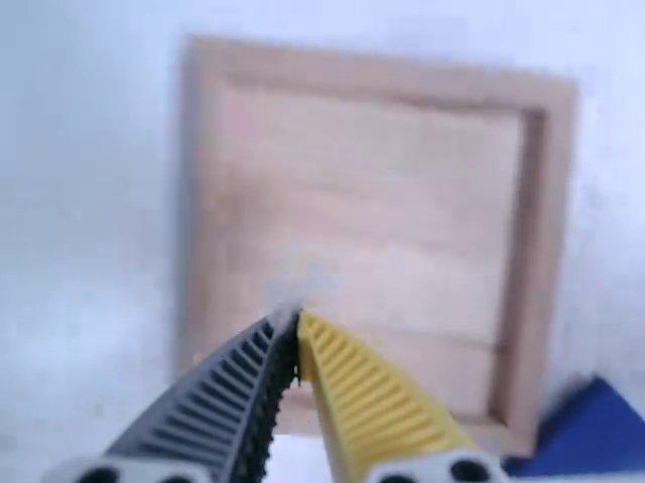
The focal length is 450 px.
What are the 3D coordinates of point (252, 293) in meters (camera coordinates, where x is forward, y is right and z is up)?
(0.156, -0.024, -0.018)

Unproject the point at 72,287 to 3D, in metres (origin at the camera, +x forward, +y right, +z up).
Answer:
(0.153, -0.084, -0.015)

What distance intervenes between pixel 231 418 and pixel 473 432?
11.0 cm

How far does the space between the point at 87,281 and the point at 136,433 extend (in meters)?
0.086

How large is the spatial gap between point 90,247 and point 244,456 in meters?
0.102

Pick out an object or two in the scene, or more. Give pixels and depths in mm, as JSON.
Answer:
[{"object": "square wooden tray", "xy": [548, 242], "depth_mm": 156}]

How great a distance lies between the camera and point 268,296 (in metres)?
0.156

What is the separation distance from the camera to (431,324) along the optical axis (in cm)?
15.9

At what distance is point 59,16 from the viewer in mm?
142

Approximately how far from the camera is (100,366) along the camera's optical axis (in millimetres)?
157

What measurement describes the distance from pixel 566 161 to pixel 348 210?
76 mm

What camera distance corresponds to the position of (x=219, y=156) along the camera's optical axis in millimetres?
150

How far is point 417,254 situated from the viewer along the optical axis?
0.156m

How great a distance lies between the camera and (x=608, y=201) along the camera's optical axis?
15.7 centimetres

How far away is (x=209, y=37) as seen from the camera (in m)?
0.145
